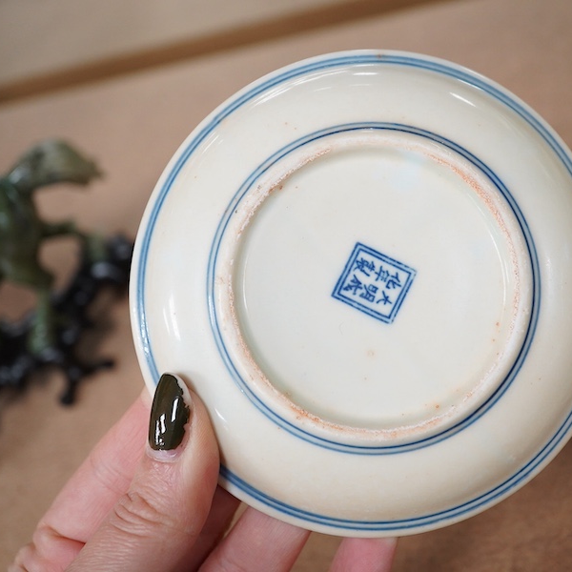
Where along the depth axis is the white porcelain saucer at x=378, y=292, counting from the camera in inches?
about 9.1 inches
